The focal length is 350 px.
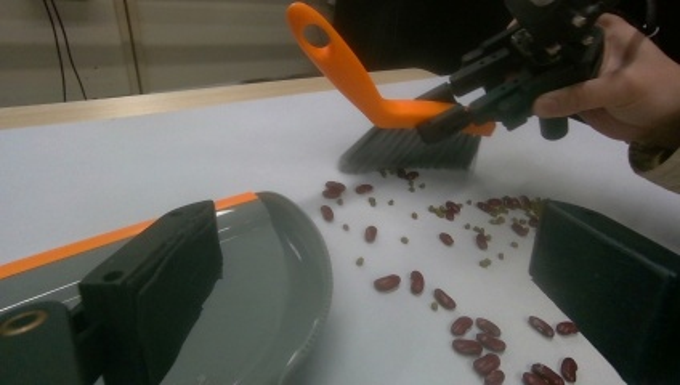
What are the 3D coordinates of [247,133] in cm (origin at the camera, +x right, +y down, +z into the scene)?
(-9.3, -5.9, 34.8)

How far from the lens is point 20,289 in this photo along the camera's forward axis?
0.17 metres

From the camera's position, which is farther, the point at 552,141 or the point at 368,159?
the point at 552,141

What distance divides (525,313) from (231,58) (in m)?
1.54

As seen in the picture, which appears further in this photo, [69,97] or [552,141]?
[69,97]

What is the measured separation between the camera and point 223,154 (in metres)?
0.31

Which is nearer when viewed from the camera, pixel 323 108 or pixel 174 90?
pixel 323 108

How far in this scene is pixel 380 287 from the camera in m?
0.21

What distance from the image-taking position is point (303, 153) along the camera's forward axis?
13.18 inches

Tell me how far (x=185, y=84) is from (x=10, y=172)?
1.32 m

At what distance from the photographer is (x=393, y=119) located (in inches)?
10.84

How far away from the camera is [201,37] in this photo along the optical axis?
4.498 ft

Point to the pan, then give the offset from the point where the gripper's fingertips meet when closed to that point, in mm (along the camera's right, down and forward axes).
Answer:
[265,281], offset (-54, 45, 92)

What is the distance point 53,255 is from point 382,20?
1474mm

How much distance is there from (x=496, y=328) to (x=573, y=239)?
0.15 m

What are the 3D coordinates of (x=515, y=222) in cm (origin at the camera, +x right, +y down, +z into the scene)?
(15.0, 2.5, 29.7)

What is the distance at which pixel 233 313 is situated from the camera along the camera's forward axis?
18.5cm

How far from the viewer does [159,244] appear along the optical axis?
0.220 ft
